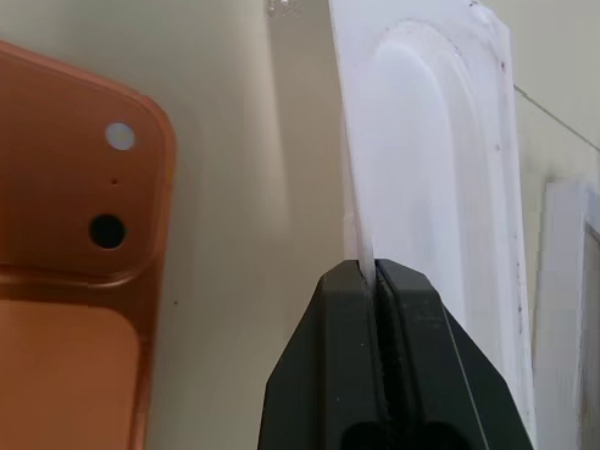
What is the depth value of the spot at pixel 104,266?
It's roughly 0.103 metres from the lens.
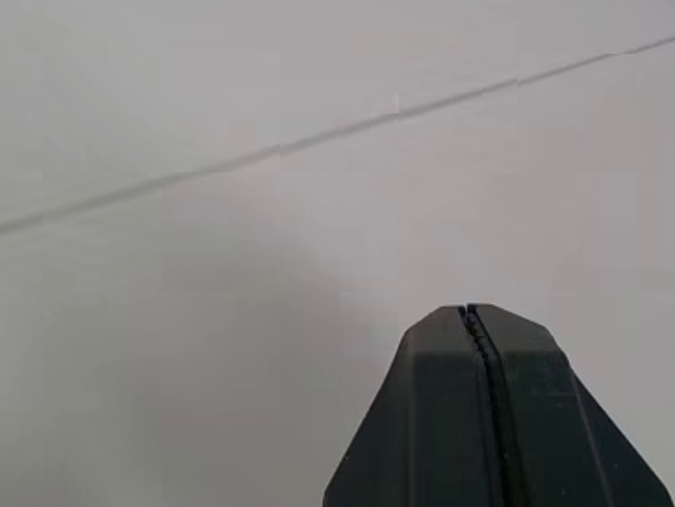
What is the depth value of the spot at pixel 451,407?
It's roughly 0.067 metres from the lens.
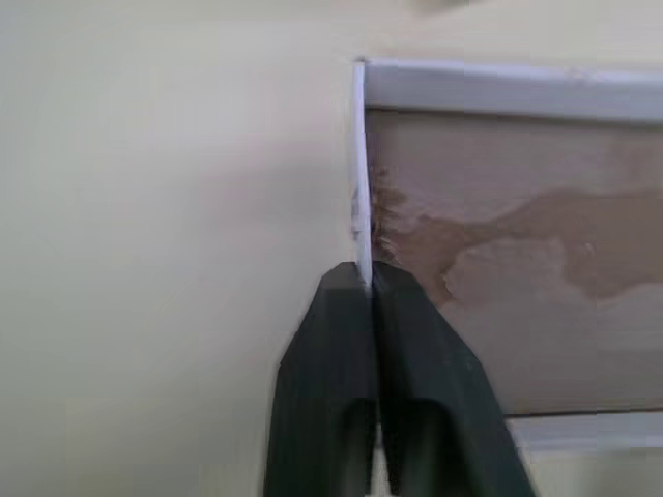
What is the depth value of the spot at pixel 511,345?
It's roughly 0.108 metres from the lens.
